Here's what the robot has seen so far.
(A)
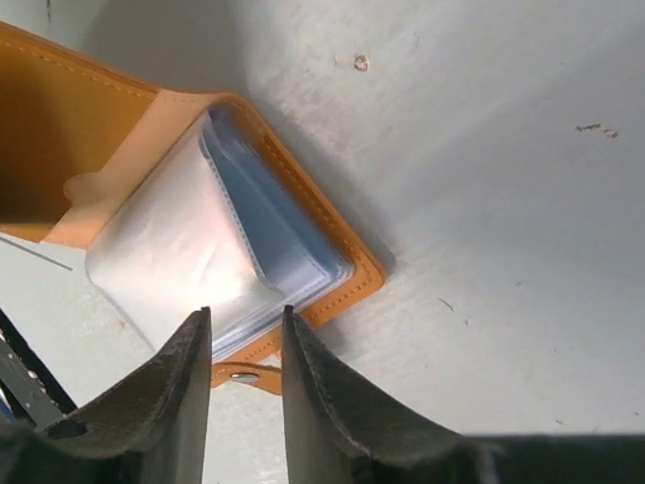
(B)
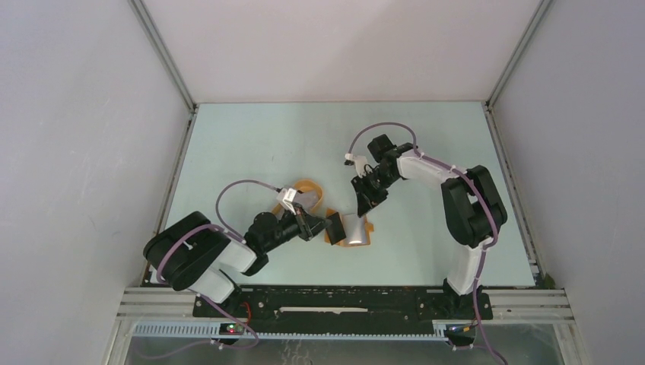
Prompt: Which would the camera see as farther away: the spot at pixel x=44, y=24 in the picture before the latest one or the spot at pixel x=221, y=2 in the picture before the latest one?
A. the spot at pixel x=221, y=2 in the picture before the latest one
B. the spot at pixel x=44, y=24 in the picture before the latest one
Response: B. the spot at pixel x=44, y=24 in the picture before the latest one

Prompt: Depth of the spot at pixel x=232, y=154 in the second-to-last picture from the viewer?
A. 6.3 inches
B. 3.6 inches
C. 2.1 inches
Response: A. 6.3 inches

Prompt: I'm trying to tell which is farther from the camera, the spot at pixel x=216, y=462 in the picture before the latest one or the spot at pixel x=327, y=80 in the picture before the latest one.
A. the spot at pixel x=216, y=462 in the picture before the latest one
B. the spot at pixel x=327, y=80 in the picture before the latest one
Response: A. the spot at pixel x=216, y=462 in the picture before the latest one

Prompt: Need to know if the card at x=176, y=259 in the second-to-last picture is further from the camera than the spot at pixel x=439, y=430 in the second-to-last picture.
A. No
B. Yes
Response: B. Yes

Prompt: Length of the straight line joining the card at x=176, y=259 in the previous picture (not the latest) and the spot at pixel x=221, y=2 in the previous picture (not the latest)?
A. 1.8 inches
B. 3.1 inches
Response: B. 3.1 inches

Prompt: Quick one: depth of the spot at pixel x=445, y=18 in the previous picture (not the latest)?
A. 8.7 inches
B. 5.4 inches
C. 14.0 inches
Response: B. 5.4 inches

